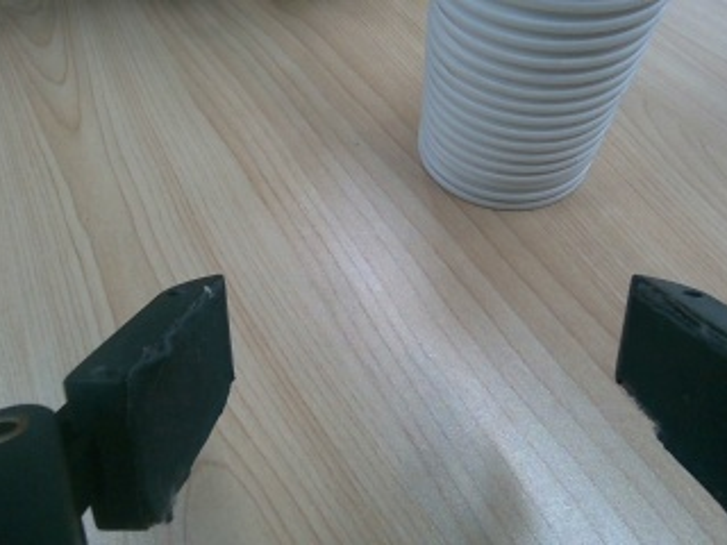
Is the camera closer to the spot at pixel (121, 187) than to the spot at pixel (105, 462)? Answer yes or no.
Answer:
no
Could you estimate how far the spot at pixel (691, 69) is from the camera? Tell me briefly.
Answer:
I'd say 9.3 inches.
Please tell me whether the spot at pixel (571, 507) or the spot at pixel (239, 275) is farther from the camera. Tell me briefly.
Answer:
The spot at pixel (239, 275) is the farther one.
nearer the camera? the spot at pixel (462, 437) or the spot at pixel (173, 432)
Tell me briefly.
Answer:
The spot at pixel (173, 432) is nearer.
what's the real distance the spot at pixel (571, 507) to the spot at pixel (239, 275)
Tell me briefly.
Answer:
Just about 5.1 inches.
